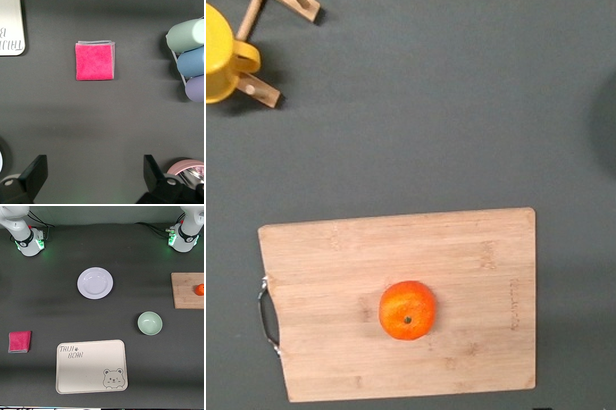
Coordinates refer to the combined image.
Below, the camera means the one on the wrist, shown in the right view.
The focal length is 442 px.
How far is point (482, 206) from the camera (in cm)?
53.0
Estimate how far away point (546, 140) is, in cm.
51.0
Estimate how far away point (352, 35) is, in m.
0.480
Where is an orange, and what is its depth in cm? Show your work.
Position in the image: (406, 310)
Edge pixels: (407, 280), (407, 340)
Size in the image = 340 - 280 = 60 px
True size: about 6.9 cm
Distance = focal length * true size / size in the image = 442 * 6.9 / 60 = 50.8 cm
